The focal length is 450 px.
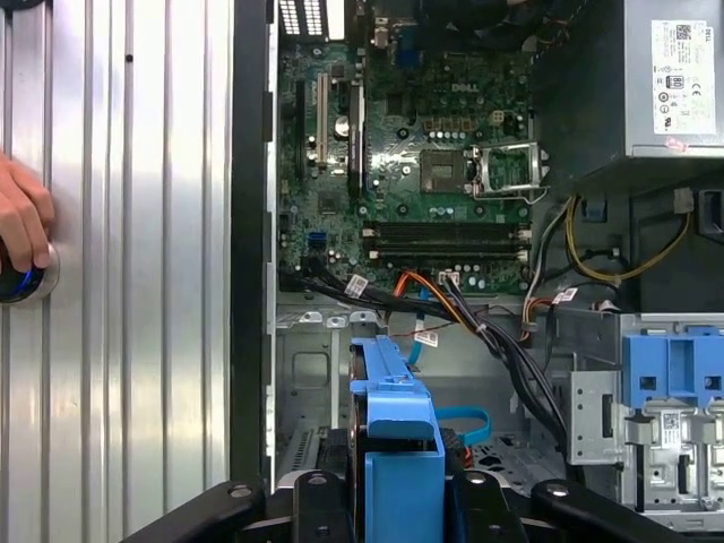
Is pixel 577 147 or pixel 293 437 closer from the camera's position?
pixel 577 147

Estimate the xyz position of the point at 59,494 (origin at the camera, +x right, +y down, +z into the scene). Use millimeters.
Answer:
(-295, 213, 434)

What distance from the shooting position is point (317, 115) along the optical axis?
42.9 centimetres

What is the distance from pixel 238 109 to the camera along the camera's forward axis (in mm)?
276

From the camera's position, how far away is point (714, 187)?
0.327m

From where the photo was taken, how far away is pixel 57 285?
44.1 cm

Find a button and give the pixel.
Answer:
(28,283)

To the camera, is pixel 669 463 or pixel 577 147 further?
pixel 577 147

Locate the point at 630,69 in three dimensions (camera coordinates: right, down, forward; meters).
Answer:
(0.183, -0.141, 0.299)

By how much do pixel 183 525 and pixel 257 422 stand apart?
0.186m

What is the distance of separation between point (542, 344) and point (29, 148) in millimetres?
531

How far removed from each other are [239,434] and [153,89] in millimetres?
365

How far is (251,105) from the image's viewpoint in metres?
0.276

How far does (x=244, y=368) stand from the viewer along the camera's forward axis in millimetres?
272

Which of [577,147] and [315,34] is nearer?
[577,147]

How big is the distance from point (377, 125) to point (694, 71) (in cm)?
25.0

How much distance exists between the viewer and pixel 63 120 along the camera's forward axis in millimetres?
447

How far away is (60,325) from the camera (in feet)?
1.444
